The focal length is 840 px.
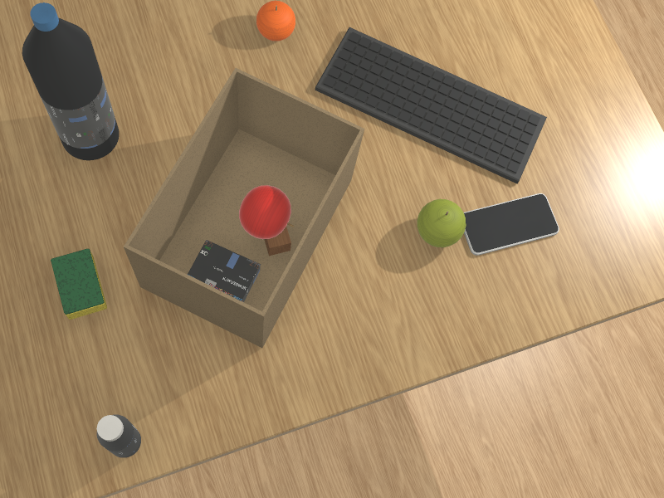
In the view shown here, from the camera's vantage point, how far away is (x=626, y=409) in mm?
1995

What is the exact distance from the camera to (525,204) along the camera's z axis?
131.4 centimetres

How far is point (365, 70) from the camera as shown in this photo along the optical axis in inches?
53.60

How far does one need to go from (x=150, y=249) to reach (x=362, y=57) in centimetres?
48.2

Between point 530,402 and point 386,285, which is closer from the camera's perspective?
point 386,285

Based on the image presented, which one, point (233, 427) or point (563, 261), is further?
point (563, 261)

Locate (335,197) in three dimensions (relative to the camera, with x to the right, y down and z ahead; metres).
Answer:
(0.005, -0.074, 1.204)

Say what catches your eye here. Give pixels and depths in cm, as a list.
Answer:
- keyboard [432,104]: 135.1 cm
- phone [510,224]: 130.0 cm
- bottle [119,436]: 102.5 cm
- box [225,270]: 120.9 cm

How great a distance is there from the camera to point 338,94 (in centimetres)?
134.6

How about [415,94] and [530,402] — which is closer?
[415,94]

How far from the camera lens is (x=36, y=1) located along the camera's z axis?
1372mm

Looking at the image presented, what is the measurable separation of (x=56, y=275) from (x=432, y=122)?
61.9cm

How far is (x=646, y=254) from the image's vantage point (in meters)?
1.312

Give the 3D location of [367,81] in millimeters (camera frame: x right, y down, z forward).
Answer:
(57, -271, 1358)

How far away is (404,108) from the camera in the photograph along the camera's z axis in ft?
4.410

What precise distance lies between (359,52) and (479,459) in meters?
1.018

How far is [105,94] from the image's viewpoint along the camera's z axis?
118.4cm

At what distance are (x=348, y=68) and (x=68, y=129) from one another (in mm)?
452
